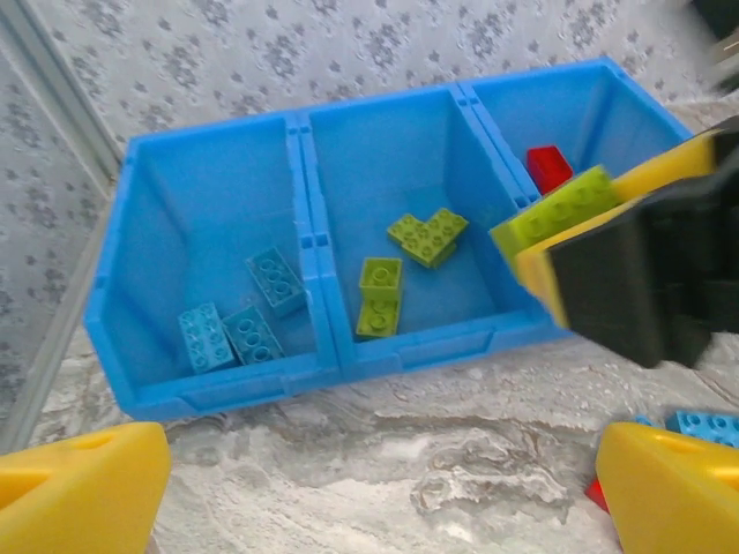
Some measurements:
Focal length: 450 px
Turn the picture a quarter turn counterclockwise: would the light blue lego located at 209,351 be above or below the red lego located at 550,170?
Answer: below
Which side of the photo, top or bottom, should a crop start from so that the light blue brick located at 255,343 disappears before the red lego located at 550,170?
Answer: bottom
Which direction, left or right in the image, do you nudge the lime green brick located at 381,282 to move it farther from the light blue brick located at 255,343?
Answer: right
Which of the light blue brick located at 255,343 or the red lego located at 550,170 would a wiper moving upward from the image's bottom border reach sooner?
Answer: the light blue brick
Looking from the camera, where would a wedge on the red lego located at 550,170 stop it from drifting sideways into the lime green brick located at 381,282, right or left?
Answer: left
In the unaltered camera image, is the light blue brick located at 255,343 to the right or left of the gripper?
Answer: left
